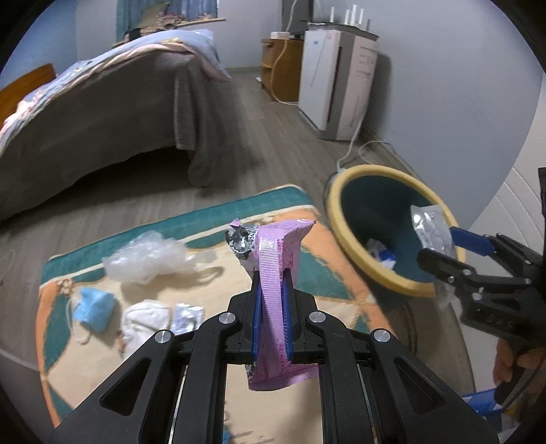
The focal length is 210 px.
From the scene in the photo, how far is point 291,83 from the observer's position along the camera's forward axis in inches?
49.14

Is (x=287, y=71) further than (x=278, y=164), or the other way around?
(x=287, y=71)

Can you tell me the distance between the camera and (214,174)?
74.3cm

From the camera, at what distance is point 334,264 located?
24.8cm

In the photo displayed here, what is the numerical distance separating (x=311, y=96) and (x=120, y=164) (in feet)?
3.363

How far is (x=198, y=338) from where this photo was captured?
0.204 ft

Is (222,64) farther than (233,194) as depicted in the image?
Yes

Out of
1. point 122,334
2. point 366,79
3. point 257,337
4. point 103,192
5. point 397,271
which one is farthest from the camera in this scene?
point 366,79

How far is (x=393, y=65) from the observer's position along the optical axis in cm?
61.9

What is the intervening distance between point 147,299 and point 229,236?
16.8 centimetres

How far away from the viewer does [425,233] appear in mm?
145

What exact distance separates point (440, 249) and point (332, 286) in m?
0.128

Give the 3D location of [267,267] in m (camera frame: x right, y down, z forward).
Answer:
(-0.003, 0.021, 0.105)

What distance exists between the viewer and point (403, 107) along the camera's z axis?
2.207ft

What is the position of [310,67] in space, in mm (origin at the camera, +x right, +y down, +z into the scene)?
(189, -817, 853)

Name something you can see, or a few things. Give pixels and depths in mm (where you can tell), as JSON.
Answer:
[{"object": "white crumpled cloth", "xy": [143, 321], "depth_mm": 182}, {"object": "foil pack", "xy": [430, 229], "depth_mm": 148}, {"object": "blue face mask", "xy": [93, 307]}, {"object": "clear plastic bag", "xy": [146, 256]}, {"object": "patterned rug", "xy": [218, 301], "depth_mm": 222}, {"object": "bin", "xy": [338, 219], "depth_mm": 263}]

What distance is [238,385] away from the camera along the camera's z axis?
16.3 centimetres

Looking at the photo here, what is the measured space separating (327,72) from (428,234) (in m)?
0.902
